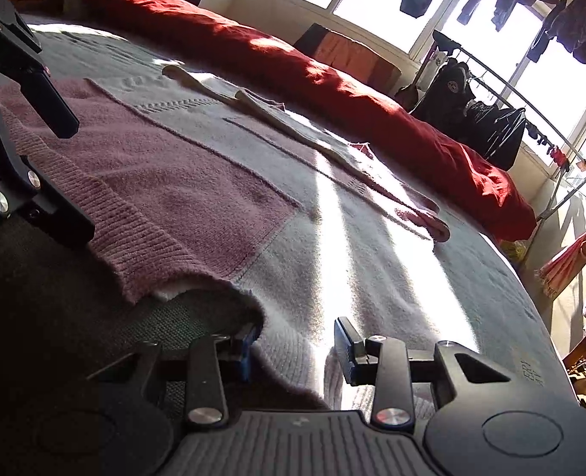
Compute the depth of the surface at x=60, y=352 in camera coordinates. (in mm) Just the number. 96
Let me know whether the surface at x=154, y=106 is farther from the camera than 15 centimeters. Yes
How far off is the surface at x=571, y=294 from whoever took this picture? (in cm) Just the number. 126.2
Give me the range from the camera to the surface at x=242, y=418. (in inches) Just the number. 2.2
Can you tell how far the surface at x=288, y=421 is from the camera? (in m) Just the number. 0.055
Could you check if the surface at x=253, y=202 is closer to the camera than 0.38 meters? Yes
